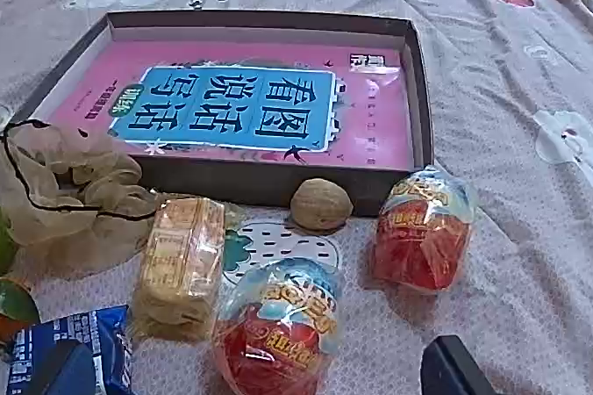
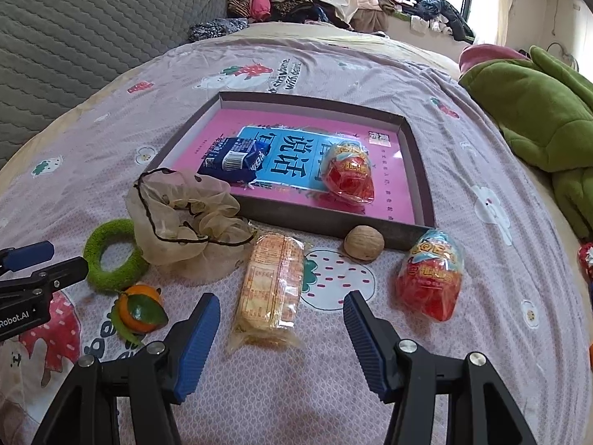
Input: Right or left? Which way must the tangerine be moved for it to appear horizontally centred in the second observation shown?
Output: right
